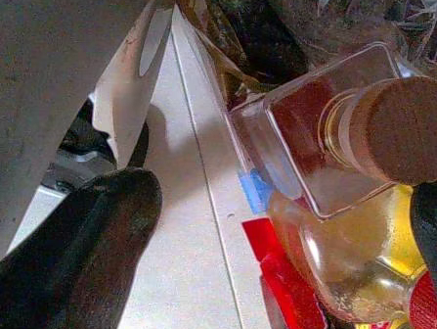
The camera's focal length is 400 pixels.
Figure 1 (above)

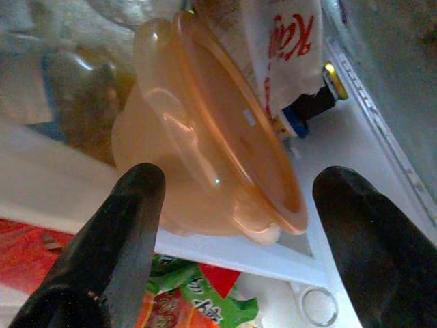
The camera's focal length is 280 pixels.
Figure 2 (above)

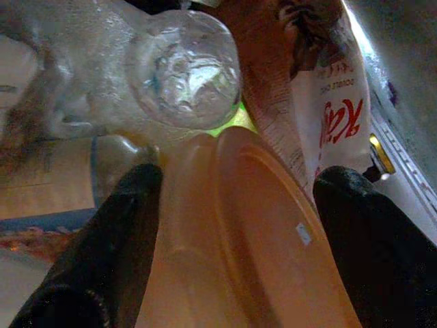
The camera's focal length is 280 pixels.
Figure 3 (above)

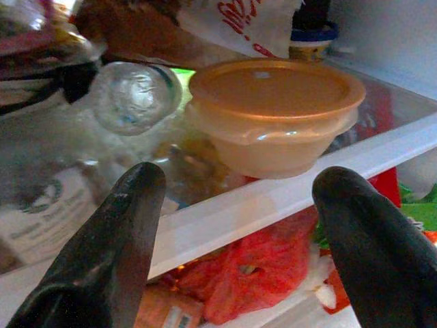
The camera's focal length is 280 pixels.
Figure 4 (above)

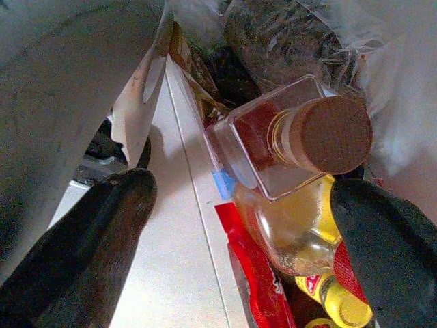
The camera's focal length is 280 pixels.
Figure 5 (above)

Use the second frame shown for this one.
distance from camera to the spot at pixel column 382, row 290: 6 cm
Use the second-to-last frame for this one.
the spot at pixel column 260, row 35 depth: 30 cm
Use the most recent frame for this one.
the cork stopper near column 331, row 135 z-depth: 10 cm
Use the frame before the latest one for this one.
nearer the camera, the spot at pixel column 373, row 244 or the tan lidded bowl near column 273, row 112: the spot at pixel column 373, row 244
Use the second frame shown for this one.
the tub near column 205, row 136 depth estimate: 10 cm
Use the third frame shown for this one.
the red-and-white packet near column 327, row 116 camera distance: 26 cm
